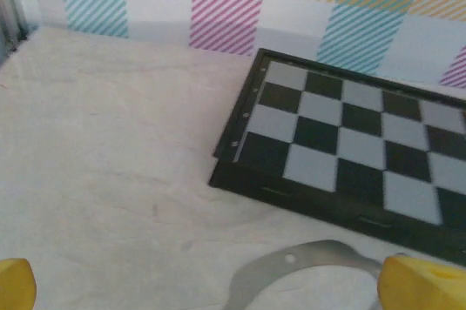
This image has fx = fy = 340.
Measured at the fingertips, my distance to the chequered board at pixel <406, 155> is 274 millimetres.
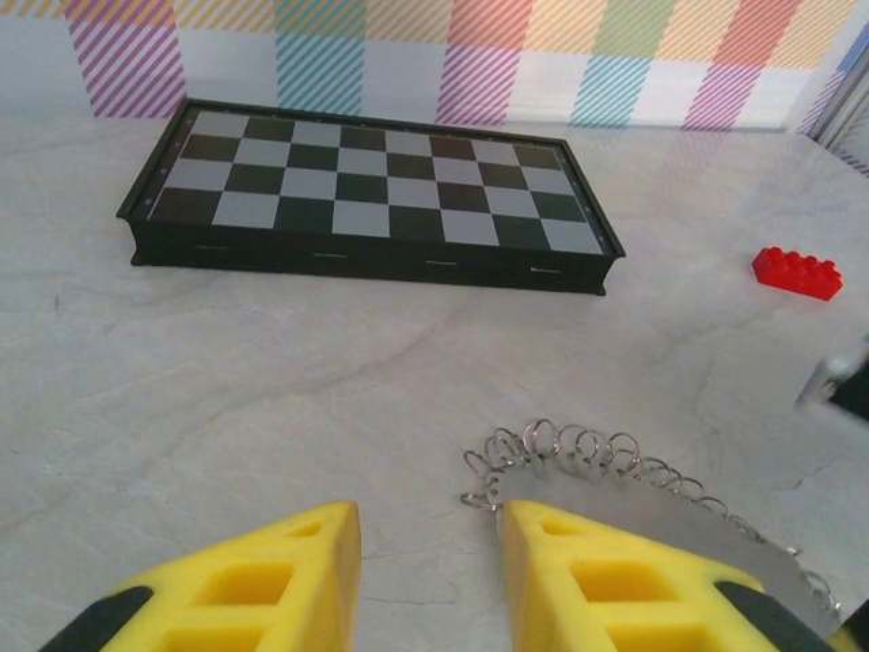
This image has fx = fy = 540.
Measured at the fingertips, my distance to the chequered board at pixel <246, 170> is 373 millimetres.
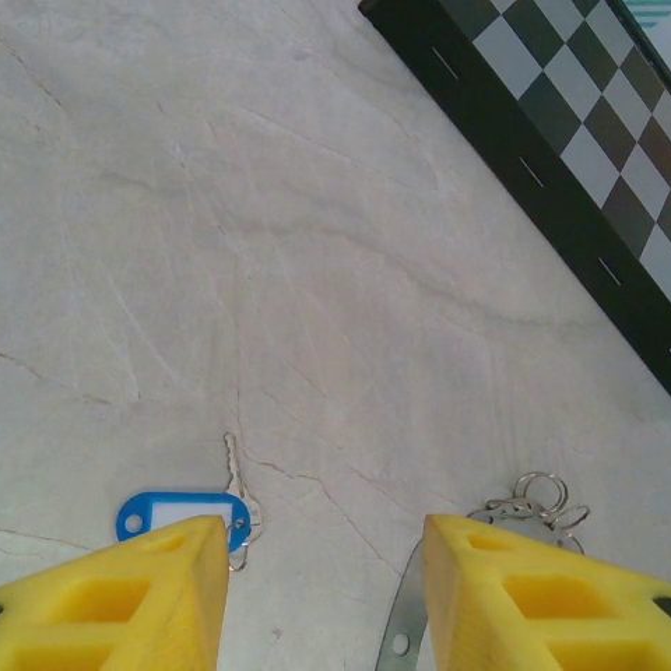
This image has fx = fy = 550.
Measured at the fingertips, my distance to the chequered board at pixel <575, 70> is 354 millimetres.
